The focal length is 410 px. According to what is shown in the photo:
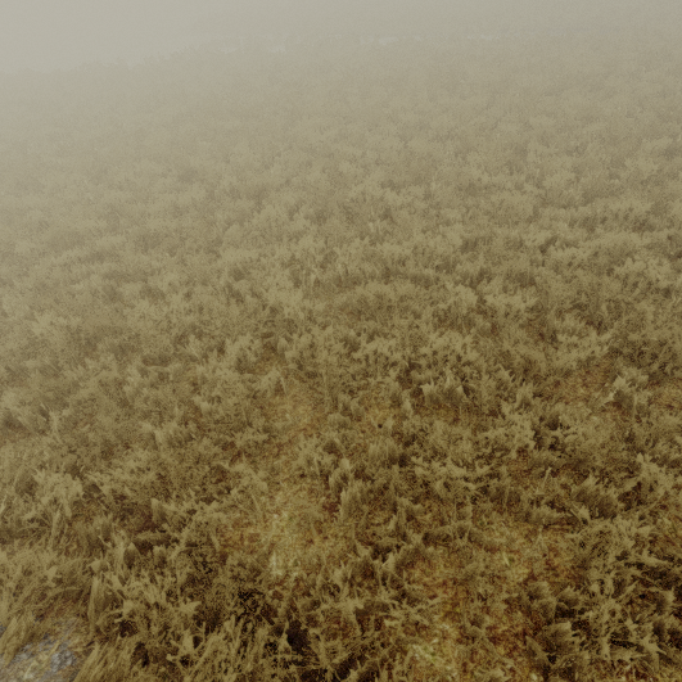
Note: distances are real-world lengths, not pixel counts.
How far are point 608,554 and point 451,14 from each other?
112 ft

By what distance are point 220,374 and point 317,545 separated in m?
2.14

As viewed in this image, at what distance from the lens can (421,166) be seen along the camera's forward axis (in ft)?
26.6

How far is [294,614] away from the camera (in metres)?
3.09

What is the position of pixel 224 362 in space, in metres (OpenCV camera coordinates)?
(-1.36, 0.25, 4.79)

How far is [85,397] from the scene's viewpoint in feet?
14.8

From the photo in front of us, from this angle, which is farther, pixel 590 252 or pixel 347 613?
pixel 590 252

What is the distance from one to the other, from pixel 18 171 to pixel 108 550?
428 inches

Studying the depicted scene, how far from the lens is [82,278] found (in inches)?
273

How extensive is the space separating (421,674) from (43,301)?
6058mm

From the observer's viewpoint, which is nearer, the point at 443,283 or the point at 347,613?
the point at 347,613

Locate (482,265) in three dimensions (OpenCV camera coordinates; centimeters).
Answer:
(211, -113, 610)

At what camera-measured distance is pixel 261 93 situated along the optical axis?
1537 cm

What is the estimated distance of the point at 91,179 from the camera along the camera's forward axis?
1008cm

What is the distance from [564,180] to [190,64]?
64.7ft

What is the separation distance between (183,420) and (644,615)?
4.30 metres

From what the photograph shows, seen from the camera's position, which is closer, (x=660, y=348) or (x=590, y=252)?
(x=660, y=348)

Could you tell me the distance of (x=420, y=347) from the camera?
16.3 feet

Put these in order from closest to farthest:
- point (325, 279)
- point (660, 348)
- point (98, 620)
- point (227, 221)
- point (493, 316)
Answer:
point (98, 620) → point (660, 348) → point (493, 316) → point (325, 279) → point (227, 221)

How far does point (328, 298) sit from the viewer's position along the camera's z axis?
6255mm

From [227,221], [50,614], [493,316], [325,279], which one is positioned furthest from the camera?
[227,221]
